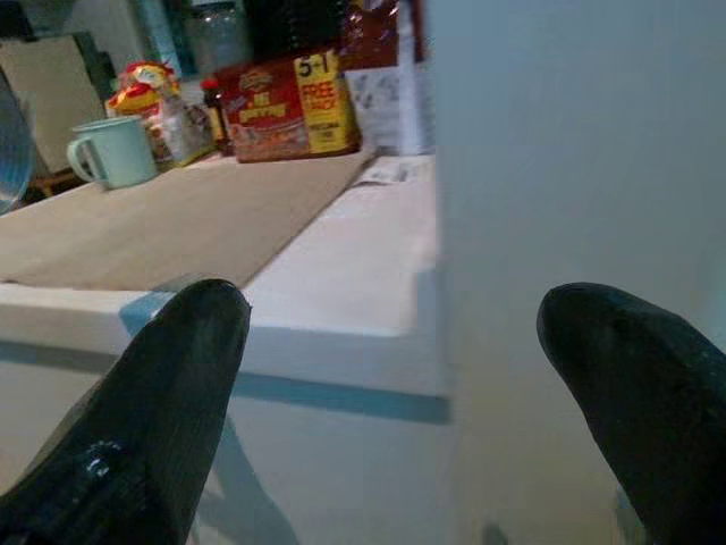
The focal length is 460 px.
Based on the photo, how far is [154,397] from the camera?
61 mm

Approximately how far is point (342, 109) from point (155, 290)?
34.9 cm

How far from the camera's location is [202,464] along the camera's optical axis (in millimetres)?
73

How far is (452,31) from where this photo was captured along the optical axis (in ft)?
0.475

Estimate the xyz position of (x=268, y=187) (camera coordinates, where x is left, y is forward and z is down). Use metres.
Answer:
(0.099, 0.479, -0.083)

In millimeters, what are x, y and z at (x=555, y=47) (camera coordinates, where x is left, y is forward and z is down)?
(-58, 136, -66)

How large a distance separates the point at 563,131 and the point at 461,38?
0.145ft

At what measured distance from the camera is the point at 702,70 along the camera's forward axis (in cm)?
12.7

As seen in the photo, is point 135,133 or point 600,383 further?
point 135,133

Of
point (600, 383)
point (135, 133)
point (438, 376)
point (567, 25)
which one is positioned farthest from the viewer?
point (135, 133)

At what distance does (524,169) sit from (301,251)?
0.605 feet

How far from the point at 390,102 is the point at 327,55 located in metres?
0.100

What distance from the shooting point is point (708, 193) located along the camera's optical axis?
5.51 inches

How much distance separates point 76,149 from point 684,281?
0.664m

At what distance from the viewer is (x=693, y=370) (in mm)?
63

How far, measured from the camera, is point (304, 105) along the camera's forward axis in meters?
0.559

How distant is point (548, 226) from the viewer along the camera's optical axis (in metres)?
0.162

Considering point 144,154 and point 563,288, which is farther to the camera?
point 144,154

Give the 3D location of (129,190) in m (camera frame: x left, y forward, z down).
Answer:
(0.297, 0.582, -0.099)

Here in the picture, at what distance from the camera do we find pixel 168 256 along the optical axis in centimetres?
34.2

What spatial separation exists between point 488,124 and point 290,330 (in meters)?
0.136

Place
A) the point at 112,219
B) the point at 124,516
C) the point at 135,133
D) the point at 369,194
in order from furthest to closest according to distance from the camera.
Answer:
the point at 135,133
the point at 112,219
the point at 369,194
the point at 124,516

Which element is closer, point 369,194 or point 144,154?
point 369,194
